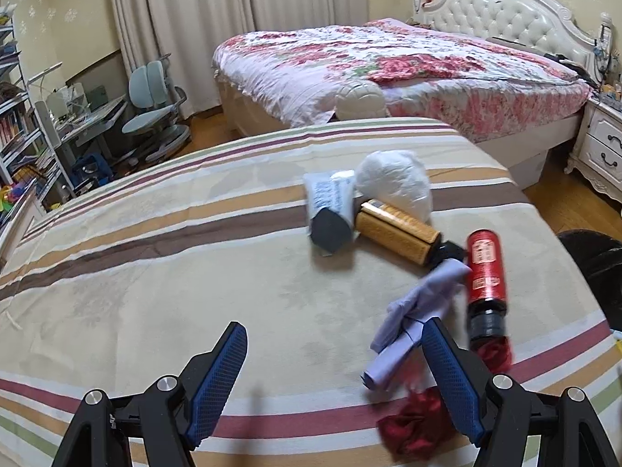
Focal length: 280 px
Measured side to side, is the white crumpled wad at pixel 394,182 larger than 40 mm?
yes
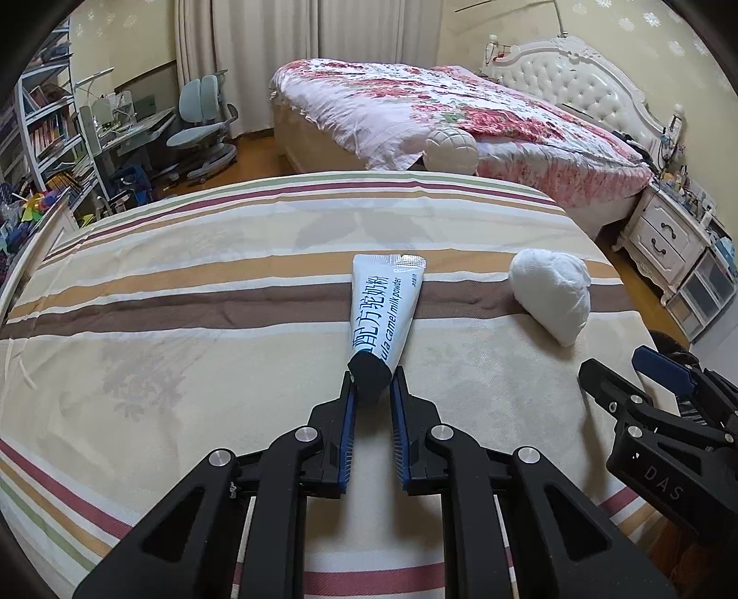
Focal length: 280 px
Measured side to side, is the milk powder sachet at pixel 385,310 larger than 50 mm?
no
